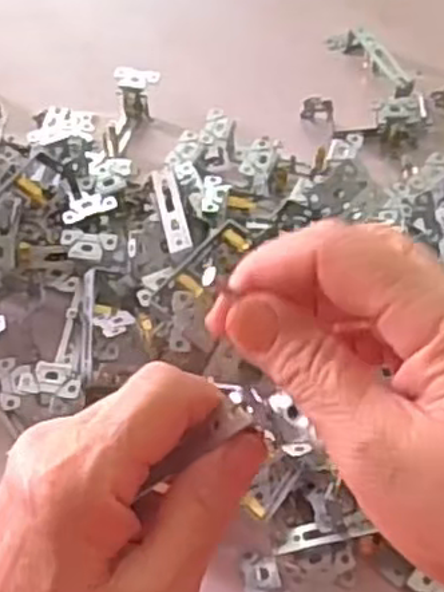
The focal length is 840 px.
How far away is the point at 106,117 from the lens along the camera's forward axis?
24.06 inches

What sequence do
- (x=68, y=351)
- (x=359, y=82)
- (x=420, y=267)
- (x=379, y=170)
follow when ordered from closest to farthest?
1. (x=420, y=267)
2. (x=68, y=351)
3. (x=379, y=170)
4. (x=359, y=82)

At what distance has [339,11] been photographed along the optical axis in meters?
0.676

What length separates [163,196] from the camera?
0.500m

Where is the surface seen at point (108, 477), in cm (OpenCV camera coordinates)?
(-3.5, 5.6, 25.7)

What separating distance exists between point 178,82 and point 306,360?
0.435 metres

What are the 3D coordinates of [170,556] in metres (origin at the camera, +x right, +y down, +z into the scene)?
(-0.016, 0.083, 0.264)

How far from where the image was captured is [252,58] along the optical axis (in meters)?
0.655

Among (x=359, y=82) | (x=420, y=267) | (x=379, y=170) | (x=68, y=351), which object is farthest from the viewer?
(x=359, y=82)

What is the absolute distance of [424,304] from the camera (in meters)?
0.238

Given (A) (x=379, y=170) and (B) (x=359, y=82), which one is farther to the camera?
(B) (x=359, y=82)

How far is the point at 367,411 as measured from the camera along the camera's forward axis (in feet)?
0.777

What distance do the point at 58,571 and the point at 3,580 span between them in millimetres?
23

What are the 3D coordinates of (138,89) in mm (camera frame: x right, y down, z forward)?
(-60, -147, 604)

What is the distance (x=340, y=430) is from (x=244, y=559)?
0.719ft

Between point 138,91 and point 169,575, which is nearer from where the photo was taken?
point 169,575

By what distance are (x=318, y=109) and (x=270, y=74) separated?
59 mm

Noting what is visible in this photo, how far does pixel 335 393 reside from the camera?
24.4 centimetres

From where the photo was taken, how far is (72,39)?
26.30 inches

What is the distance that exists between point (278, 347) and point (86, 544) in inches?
3.33

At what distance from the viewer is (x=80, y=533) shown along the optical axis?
10.00 inches

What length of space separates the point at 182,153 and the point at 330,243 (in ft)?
1.094

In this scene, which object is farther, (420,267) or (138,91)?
(138,91)
